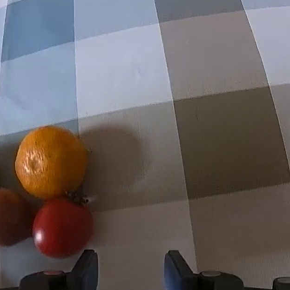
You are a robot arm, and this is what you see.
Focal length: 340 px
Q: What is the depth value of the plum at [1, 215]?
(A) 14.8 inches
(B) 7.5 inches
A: B
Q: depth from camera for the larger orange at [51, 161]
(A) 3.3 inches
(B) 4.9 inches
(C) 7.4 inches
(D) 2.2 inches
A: C
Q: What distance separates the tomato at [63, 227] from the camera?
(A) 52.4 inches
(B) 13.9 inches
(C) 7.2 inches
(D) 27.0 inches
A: C
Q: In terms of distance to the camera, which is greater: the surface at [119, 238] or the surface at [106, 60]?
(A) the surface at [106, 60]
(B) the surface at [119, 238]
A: A
